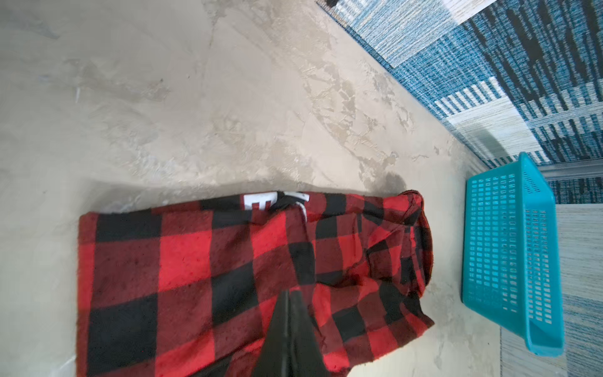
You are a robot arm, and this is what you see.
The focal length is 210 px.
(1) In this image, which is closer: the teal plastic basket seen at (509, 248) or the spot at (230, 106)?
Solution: spot at (230, 106)
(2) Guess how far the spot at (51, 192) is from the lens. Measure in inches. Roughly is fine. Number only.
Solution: 6
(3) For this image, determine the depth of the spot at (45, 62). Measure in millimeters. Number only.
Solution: 163
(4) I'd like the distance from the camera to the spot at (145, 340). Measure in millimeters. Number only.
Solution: 148
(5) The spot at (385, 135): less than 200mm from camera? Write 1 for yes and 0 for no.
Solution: 0
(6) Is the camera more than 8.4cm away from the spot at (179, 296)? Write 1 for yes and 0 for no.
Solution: 1
